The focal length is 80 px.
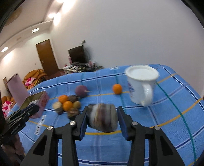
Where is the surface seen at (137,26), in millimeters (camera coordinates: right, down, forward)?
(470, -839, 743)

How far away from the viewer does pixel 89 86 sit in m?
0.33

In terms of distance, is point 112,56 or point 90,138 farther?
point 112,56

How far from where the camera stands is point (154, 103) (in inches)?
8.01

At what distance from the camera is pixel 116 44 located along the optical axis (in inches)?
44.96

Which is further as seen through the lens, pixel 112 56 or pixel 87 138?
pixel 112 56

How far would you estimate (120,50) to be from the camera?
1156 millimetres

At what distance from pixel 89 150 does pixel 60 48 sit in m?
3.61

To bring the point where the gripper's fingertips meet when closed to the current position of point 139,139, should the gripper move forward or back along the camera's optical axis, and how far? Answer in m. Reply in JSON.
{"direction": "back", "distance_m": 0.079}

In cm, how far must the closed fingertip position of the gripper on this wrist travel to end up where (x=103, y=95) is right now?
16.3

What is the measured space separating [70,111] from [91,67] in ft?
4.64

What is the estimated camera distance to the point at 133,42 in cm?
94.0

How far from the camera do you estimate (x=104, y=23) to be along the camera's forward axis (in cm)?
102.5

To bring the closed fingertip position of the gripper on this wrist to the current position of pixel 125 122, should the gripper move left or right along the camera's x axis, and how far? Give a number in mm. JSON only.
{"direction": "right", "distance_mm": 23}

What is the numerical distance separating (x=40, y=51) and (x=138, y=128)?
4.76m

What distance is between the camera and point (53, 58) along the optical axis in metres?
3.54

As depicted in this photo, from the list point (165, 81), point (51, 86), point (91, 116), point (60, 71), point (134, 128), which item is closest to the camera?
point (134, 128)

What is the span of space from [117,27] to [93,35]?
57.1 cm

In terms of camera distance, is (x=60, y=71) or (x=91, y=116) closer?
(x=91, y=116)

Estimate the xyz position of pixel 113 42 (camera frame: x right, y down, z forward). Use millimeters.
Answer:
(180, -770, 1153)

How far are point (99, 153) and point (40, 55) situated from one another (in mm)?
4698

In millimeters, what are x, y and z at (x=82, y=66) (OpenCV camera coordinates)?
(-512, -536, 1823)

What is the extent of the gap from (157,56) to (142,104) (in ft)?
3.24

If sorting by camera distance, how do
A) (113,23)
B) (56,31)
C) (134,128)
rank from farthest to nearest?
(56,31) > (113,23) > (134,128)

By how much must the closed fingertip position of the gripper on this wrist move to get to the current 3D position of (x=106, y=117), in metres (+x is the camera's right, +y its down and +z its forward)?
(0.002, -0.002, -0.042)

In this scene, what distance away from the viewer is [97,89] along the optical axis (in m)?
0.32

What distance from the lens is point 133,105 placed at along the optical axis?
0.735 ft
